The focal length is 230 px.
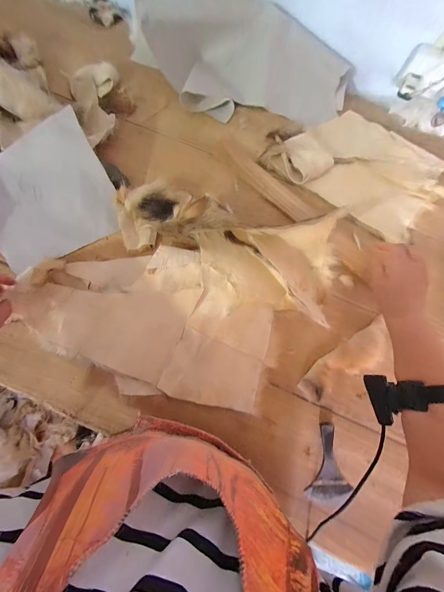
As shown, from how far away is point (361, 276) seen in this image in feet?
1.571

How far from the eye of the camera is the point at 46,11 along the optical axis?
598 millimetres

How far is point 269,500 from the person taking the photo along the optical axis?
0.864 feet

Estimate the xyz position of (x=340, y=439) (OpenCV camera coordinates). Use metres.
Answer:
(0.218, 0.263, 0.425)

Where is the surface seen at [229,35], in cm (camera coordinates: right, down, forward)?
(1.8, -61.8, 54.9)

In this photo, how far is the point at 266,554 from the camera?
206 mm

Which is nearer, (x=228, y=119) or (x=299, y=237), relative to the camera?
(x=299, y=237)

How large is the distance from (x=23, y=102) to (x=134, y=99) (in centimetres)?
22.5

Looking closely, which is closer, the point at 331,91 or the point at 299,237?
the point at 299,237

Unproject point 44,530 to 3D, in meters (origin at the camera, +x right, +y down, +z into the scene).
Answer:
(-0.138, 0.182, 0.180)

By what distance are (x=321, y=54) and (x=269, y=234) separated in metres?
0.453

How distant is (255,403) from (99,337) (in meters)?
0.316

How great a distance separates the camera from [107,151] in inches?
19.77

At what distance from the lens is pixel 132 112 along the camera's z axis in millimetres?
544

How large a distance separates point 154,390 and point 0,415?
1.247m

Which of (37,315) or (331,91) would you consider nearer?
(37,315)

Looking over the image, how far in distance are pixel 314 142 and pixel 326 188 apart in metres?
0.115

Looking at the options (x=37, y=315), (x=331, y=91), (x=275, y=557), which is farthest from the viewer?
(x=331, y=91)

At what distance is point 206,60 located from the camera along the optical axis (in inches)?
22.53

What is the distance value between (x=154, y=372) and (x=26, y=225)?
1.328ft

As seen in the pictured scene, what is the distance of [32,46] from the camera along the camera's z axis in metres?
0.521

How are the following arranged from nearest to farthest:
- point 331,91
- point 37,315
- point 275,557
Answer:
point 275,557
point 37,315
point 331,91

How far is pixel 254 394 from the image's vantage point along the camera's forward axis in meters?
0.428
